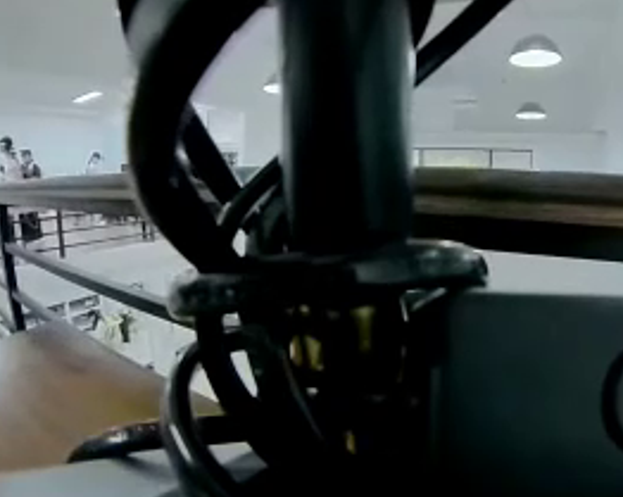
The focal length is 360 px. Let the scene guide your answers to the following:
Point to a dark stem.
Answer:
[338, 115]

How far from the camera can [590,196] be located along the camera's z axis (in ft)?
0.734

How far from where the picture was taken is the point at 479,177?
10.74 inches

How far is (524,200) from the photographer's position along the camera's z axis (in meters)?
0.250

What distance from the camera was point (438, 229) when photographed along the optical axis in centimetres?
30.1
